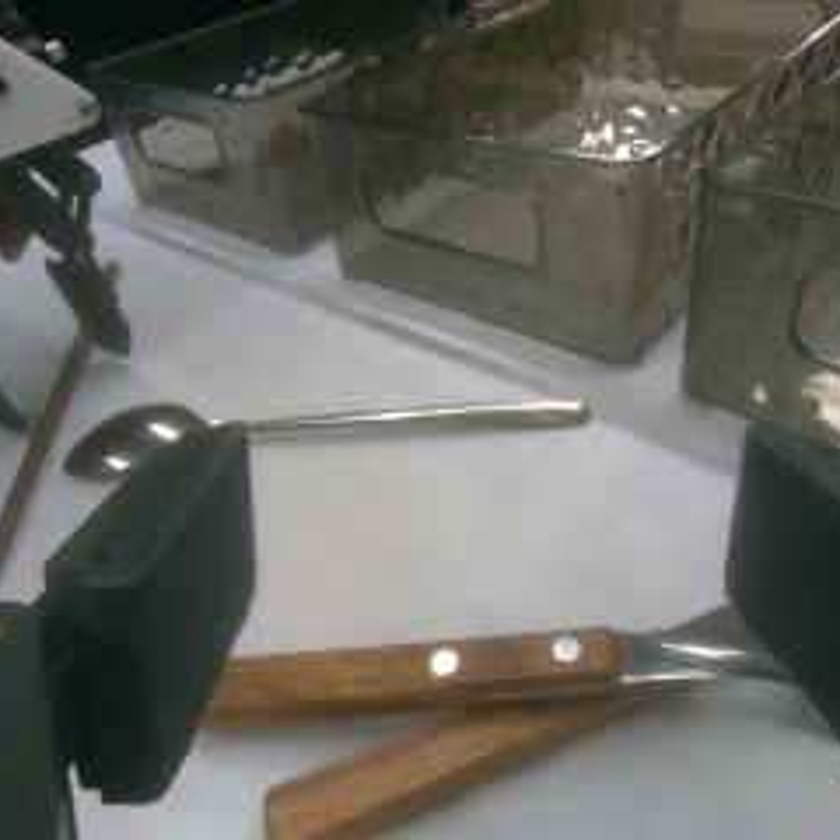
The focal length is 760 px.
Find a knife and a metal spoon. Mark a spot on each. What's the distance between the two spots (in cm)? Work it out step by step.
Knife: pixel (491, 670), depth ≈ 16.4 cm
Metal spoon: pixel (110, 446), depth ≈ 27.2 cm
Offset in the image plane ≈ 13.4 cm
Depth offset = 27.2 - 16.4 = 10.8 cm
Straight-line distance = √(offset in the image plane² + depth offset²) = √(13.4² + 10.8²) = 17.2 cm
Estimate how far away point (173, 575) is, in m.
0.07
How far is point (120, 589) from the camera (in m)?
0.06
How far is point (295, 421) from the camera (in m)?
0.27
